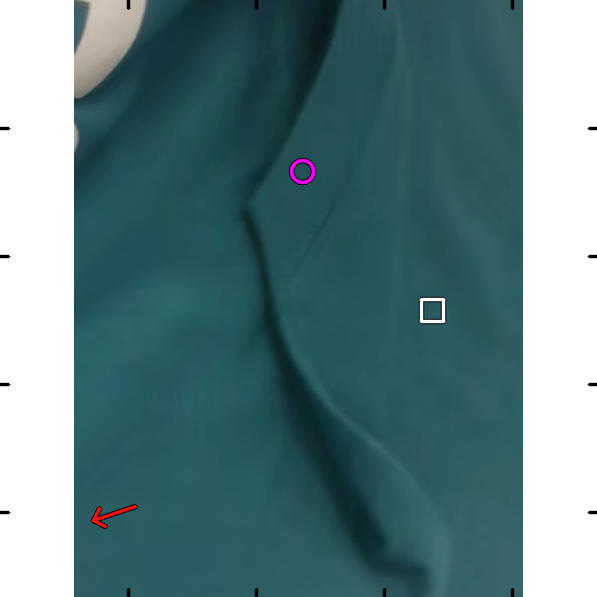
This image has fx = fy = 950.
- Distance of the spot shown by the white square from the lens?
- 35.2 cm
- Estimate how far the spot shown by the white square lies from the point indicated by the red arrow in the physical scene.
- 15.3 cm
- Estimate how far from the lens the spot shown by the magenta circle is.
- 30.7 cm
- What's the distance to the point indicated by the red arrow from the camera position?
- 25.4 cm
